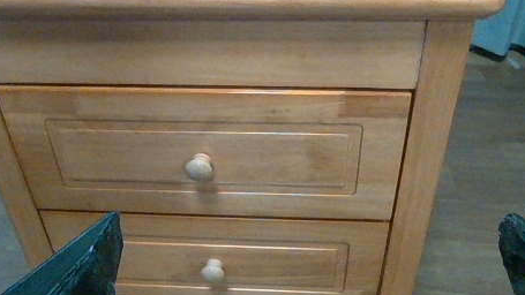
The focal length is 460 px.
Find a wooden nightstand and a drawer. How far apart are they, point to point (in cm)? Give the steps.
Wooden nightstand: pixel (237, 88), depth ≈ 39.8 cm
Drawer: pixel (301, 153), depth ≈ 42.4 cm
Difference across the image ≈ 8.2 cm
Depth difference = 42.4 - 39.8 = 2.6 cm
Distance = √(difference across the image² + depth difference²) = √(8.2² + 2.6²) = 8.6 cm
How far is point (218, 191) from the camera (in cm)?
45.5
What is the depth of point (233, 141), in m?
0.421
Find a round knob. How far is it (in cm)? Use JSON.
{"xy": [199, 168], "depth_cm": 41.5}
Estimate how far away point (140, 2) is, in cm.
34.8
